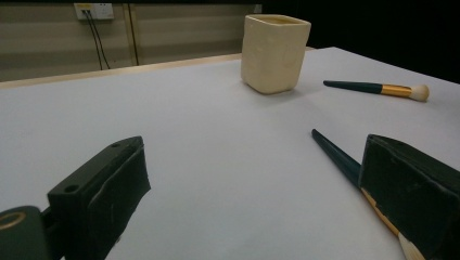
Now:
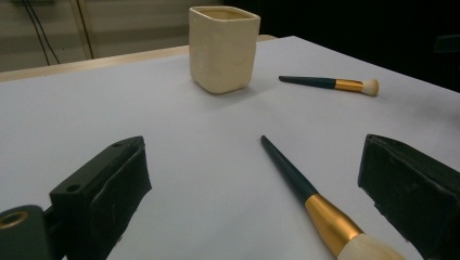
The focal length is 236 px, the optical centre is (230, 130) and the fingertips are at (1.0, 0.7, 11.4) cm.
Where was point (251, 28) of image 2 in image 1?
[302, 33]
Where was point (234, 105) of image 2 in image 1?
[282, 104]
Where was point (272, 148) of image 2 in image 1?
[325, 141]
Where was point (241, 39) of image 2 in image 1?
[292, 42]
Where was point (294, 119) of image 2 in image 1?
[342, 118]
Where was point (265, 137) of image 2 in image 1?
[315, 130]
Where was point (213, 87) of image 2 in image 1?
[263, 87]
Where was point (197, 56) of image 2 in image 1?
[250, 58]
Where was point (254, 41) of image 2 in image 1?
[304, 46]
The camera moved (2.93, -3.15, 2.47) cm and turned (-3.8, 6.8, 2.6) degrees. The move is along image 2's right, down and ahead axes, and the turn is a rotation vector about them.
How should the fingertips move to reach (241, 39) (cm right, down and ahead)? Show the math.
Same point in image 1: (292, 42)
Lens distortion: small
With the camera's turn undone = (292, 42) rotated by (3.8, -6.8, -2.6) degrees = (260, 24)
Parallax in x = 260 - 241 = 19 px
Pixels from centre = 260 - 230 = 30 px
Depth = (focal length * move right - pixels from centre * move ahead) / parallax = (236 * 2.93 - 30 * 2.47) / 19 = (691.48 - 74.1) / 19 = 617.38 / 19 = 32.5 cm
Right of the camera = (x - centre x) * depth / focal length = (241 - 230) * 32.5 / 236 = 1.5 cm
Down from the camera = (y - centre y) * depth / focal length = (39 - 130) * 32.5 / 236 = -12.5 cm
From the fingertips = (right, down, depth) - fingertips = (1.5, -12.5, 32.5) - (1.0, 0.7, 11.4) = (0.5, -13.2, 21.1) cm
If I closed now, would that point be between the fingertips? no
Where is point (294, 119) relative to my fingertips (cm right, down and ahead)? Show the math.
Same point in image 1: (342, 118)
Lens distortion: small
With the camera's turn undone = (342, 118) rotated by (3.8, -6.8, -2.6) degrees = (309, 99)
Parallax in y = 99 - 119 = -20 px
Pixels from centre = 99 - 130 = -31 px
Depth = (focal length * move down - pixels from centre * move ahead) / parallax = (236 * (-3.15) - (-31) * 2.47) / (-20) = (-743.4 - (-76.57)) / (-20) = -666.83 / (-20) = 33.3 cm
Right of the camera = (x - centre x) * depth / focal length = (294 - 230) * 33.3 / 236 = 9.0 cm
Down from the camera = (y - centre y) * depth / focal length = (119 - 130) * 33.3 / 236 = -1.6 cm
From the fingertips = (right, down, depth) - fingertips = (9.0, -1.6, 33.3) - (1.0, 0.7, 11.4) = (8.0, -2.3, 21.9) cm
If I closed now, would that point be between the fingertips? no
